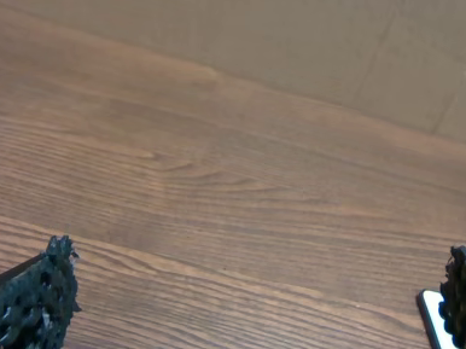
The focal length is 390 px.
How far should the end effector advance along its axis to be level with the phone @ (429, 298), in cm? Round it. 16
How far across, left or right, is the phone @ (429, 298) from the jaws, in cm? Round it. right: 14
